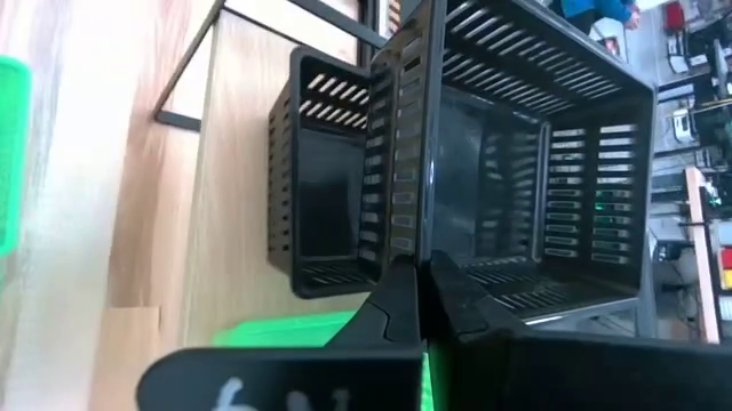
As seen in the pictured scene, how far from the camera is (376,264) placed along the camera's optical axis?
0.464ft

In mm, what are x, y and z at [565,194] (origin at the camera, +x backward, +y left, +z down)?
(-213, -113, -7)

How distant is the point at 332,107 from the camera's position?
0.680 feet

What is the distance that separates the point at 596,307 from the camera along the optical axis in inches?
6.26

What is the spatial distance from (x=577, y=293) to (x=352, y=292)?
10.6 cm

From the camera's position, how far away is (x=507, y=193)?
20.3 cm

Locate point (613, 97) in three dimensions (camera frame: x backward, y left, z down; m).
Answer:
(-0.202, -0.134, -0.060)

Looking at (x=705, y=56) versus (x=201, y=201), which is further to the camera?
(x=705, y=56)

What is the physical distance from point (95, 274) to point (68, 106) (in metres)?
0.126

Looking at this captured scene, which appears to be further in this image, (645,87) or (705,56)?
(705,56)

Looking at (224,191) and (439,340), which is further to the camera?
(224,191)

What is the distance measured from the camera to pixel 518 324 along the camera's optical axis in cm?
6.5

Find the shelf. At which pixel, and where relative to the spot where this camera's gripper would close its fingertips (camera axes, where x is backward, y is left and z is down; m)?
(326, 182), offset (-0.112, 0.036, -0.034)

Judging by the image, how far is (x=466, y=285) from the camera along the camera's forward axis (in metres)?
0.083

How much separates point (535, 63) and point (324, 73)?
0.331 ft

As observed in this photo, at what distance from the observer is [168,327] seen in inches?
11.76

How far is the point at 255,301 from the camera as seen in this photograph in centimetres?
19.7

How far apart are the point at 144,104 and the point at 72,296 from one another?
157 mm
